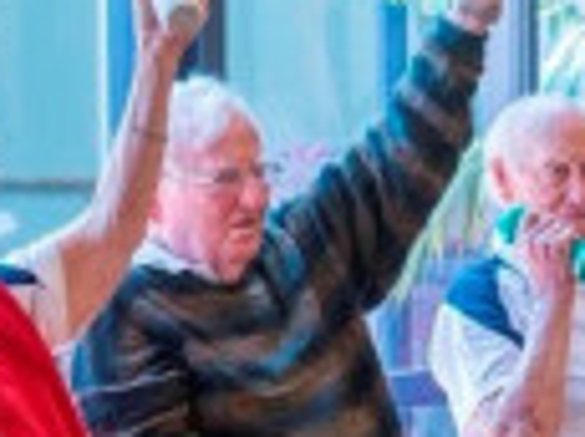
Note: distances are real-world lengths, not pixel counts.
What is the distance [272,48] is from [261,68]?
4 centimetres

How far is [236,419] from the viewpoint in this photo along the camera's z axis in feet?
14.5

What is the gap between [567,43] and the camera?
631 centimetres

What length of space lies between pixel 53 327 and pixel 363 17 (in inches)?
91.0

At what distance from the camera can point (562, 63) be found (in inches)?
248

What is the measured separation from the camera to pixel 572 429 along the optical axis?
493 cm

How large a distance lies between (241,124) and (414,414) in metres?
1.67

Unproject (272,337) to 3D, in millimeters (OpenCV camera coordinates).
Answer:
(-24, 143, 4452)

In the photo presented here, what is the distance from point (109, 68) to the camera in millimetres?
5930

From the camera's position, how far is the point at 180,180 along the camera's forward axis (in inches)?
174

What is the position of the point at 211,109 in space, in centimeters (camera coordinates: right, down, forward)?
(-10, -13, 447)

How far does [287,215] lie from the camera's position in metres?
4.56

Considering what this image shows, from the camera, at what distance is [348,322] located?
455 centimetres

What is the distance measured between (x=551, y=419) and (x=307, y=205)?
18.3 inches

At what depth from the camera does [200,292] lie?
4.42 meters

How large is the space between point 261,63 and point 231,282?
1.99 meters

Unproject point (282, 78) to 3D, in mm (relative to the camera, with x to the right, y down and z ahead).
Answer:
(-18, -244, 6492)

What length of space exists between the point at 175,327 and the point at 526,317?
639mm
